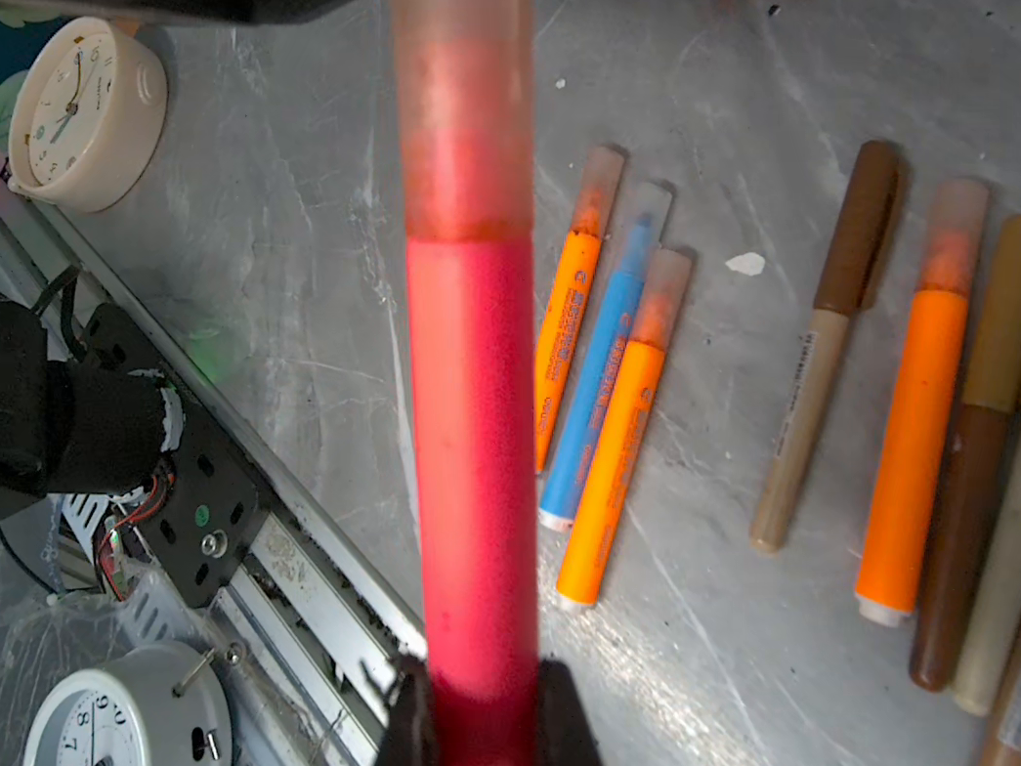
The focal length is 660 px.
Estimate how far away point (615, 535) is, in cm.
25.3
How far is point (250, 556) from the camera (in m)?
0.336
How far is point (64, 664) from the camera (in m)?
0.380
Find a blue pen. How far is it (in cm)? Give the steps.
Position in the image: (583, 419)
Edge pixels: (549, 527), (653, 184)
Span in pixels = sqrt((653 - 549)^2 + (527 - 184)^2) = 358 px
Real span: about 13.5 cm
Depth = focal length * real span / span in pixels = 660 * 13.5 / 358 = 24.9 cm
